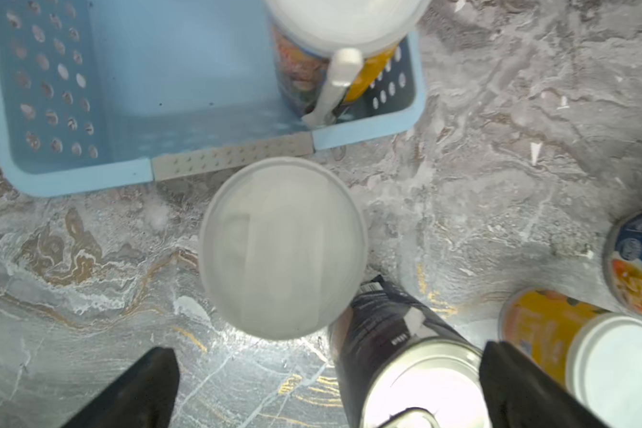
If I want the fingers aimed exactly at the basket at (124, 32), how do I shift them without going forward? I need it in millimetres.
left by 149 and up by 67

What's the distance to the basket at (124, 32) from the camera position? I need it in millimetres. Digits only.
236

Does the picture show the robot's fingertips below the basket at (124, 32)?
yes

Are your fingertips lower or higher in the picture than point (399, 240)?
lower

